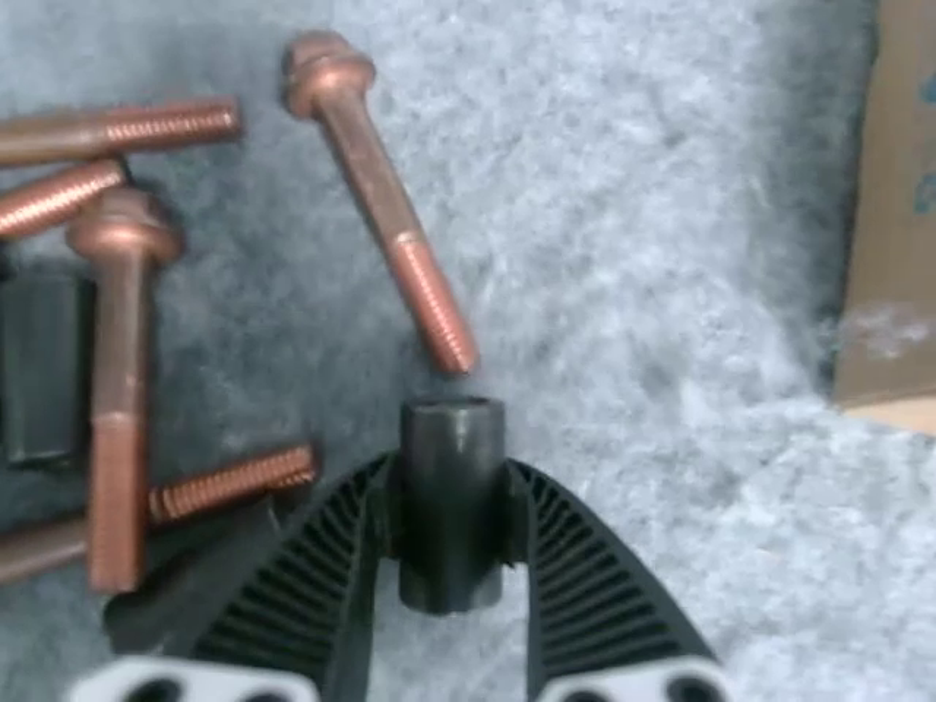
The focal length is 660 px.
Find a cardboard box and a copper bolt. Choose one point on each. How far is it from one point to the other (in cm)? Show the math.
Cardboard box: pixel (885, 366), depth ≈ 12.3 cm
Copper bolt: pixel (329, 76), depth ≈ 13.4 cm
Difference in the image plane ≈ 12.1 cm
Depth difference = 13.4 − 12.3 = 1.1 cm
Total distance = √(difference in the image plane² + depth difference²) = √(12.1² + 1.1²) = 12.1 cm
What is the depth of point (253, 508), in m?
0.12
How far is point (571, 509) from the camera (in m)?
0.10
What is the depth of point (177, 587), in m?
0.11
